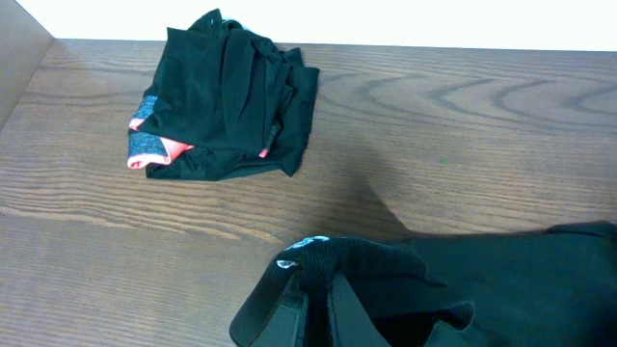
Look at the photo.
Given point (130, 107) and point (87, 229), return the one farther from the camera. Point (130, 107)
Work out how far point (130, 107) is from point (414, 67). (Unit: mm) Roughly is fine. 481 mm
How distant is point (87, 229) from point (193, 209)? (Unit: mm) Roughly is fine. 158 mm
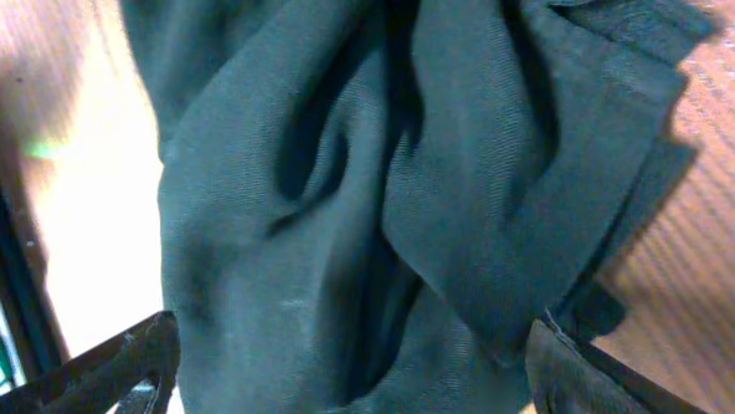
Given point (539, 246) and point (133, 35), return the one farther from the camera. Point (133, 35)
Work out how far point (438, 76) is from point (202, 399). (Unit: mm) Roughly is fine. 149 mm
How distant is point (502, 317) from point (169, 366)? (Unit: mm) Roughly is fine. 84 mm
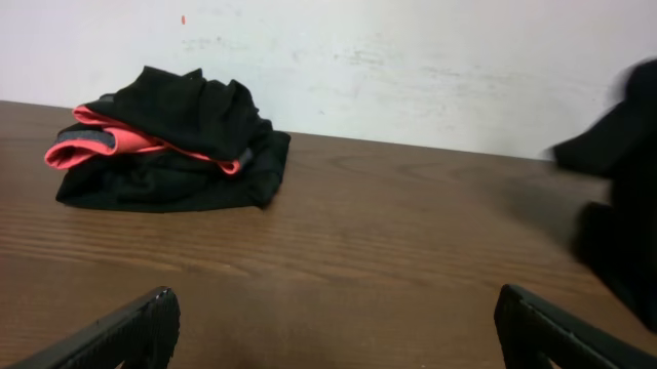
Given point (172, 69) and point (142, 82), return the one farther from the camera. Point (172, 69)
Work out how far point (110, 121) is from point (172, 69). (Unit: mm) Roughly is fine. 251 mm
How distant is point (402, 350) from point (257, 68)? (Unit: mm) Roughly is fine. 473 mm
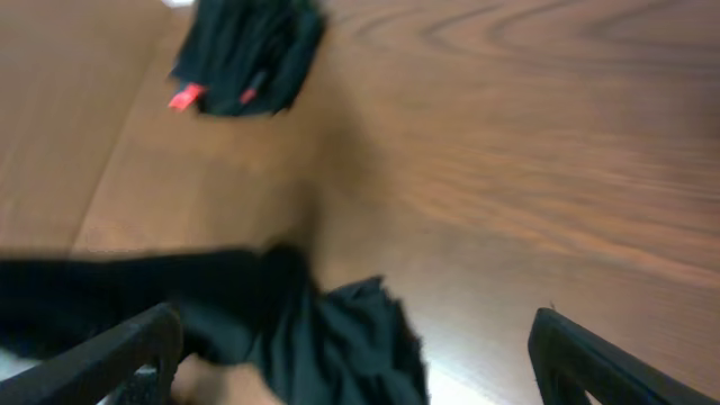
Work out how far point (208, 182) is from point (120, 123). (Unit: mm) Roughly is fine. 399 mm
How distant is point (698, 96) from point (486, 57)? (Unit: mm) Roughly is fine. 209 mm
